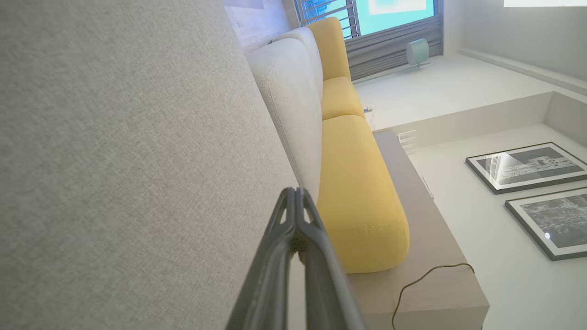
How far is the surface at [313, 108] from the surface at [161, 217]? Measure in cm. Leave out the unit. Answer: 103
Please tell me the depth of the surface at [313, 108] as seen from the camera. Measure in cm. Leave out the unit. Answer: 111
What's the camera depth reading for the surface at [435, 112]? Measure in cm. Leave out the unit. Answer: 194
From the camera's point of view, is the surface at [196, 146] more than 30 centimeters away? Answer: no
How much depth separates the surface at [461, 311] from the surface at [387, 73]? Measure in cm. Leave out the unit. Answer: 256
